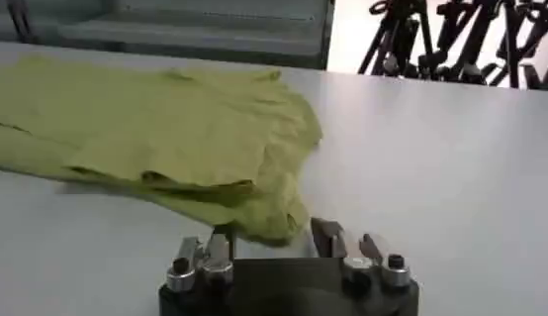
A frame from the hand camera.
> i need the depth for the spot at pixel (530, 44)
a) 116cm
b) 63cm
a)
> Which of these two is further from the camera: the spot at pixel (49, 27), the spot at pixel (337, 24)?
a) the spot at pixel (337, 24)
b) the spot at pixel (49, 27)
a)
> need distance the spot at pixel (530, 44) to the spot at pixel (337, 24)
a) 26cm
b) 68cm
c) 42cm
d) 111cm
b)
> Compute the norm of the vector from the spot at pixel (385, 228) to the spot at pixel (342, 112).
a) 7cm
b) 12cm
c) 21cm
c)
> Please tell me the depth of the spot at pixel (348, 47) as seen from the camera.
a) 137cm
b) 68cm
a)
> Need the farther of the spot at pixel (342, 112) and the spot at pixel (514, 28) from the camera.
a) the spot at pixel (342, 112)
b) the spot at pixel (514, 28)
b)
> I'm wondering how far the spot at pixel (49, 27) is from the spot at pixel (514, 28).
a) 154cm
b) 71cm
c) 334cm
a)
